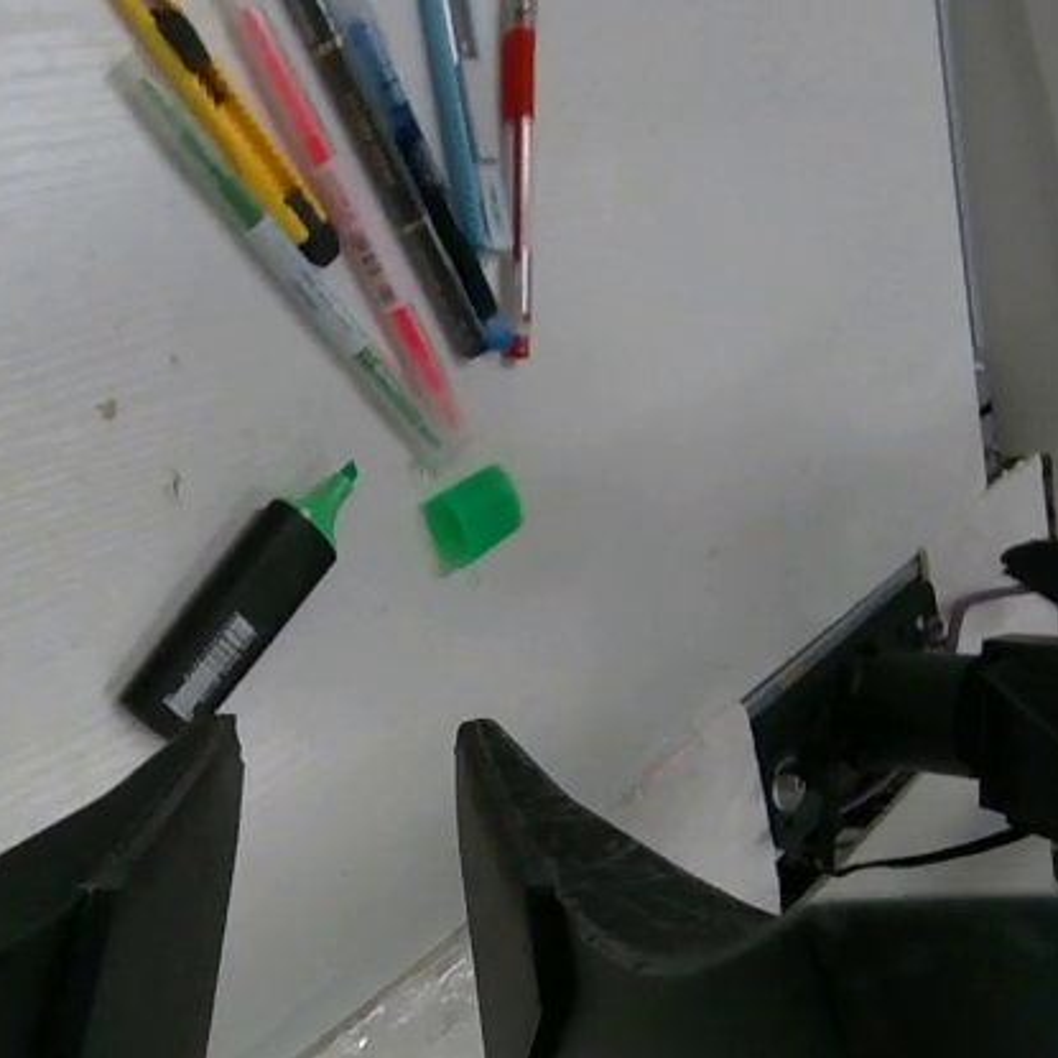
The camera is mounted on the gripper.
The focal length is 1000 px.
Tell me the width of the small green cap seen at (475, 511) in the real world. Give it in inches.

Approx. 1.3 inches

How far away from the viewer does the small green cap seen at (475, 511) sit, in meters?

Approx. 0.334 meters

